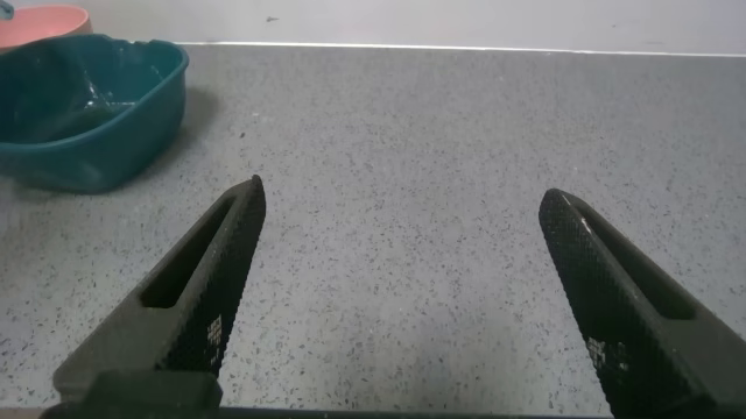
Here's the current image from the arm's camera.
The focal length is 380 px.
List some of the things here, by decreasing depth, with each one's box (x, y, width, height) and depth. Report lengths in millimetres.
1. pink plastic bowl: [0, 5, 91, 47]; 525 mm
2. teal plastic basin: [0, 35, 189, 158]; 454 mm

